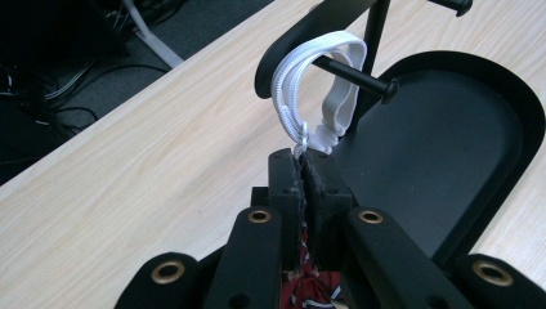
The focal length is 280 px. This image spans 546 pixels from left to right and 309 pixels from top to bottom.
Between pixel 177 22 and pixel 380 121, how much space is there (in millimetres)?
1627

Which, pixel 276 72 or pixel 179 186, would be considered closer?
pixel 276 72

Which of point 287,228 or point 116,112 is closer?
point 287,228

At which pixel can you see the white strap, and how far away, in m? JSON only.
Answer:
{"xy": [316, 83], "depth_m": 0.354}

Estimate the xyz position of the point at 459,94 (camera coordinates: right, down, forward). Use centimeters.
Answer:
(21.1, -6.8, 31.5)

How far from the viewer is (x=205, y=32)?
1530mm

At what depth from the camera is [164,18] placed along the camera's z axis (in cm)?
163.3

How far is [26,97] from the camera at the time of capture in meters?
1.161

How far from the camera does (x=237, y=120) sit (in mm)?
340

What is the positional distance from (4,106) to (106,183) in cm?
92.5

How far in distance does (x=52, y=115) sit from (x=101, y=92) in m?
0.233

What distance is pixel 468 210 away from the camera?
25.4cm

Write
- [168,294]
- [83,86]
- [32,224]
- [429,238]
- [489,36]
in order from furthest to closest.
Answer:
[83,86] → [489,36] → [32,224] → [429,238] → [168,294]

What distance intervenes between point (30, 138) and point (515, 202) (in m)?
1.302

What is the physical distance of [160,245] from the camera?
274 mm

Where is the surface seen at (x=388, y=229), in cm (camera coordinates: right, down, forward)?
(2.7, 1.8, 6.5)

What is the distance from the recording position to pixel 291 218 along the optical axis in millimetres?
79

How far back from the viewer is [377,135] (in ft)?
0.988
